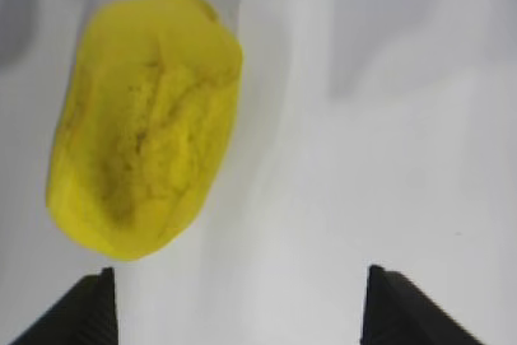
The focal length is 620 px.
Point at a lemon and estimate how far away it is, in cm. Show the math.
Pixel: (147, 139)
Edges: (65, 103), (228, 145)
Apparent size = √((228 − 65)² + (145 − 103)²) = 168 px
Actual size ≈ 3.9 cm
Depth = focal length × actual size ÷ apparent size = 620 × 3.9 ÷ 168 = 14.4 cm
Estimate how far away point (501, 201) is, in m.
0.176
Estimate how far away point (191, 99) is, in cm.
13.6
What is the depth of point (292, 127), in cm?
18.0
